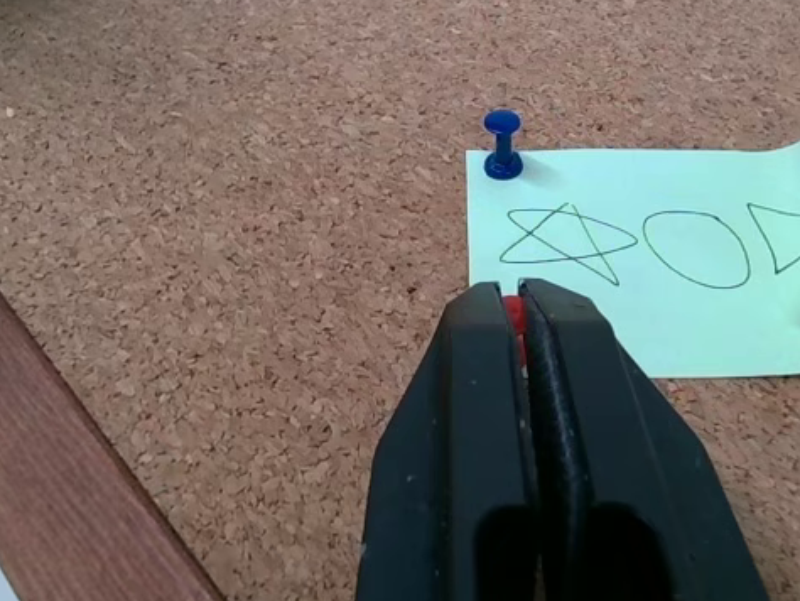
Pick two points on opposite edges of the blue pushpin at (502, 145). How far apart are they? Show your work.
Real size ≈ 1.3 cm
Opposite edges: (501, 110), (504, 179)
Apparent size = √((504 − 501)² + (179 − 110)²) = 69 px
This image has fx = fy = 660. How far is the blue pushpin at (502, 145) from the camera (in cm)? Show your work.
Depth = focal length × real size / apparent size = 660 × 1.3 / 69 = 12.4 cm
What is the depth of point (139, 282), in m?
0.114
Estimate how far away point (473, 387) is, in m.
0.069
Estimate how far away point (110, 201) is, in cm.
12.5
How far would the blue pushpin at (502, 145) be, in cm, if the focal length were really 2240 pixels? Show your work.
Depth = focal length × real size / apparent size = 2240 × 1.3 / 69 = 42.2 cm
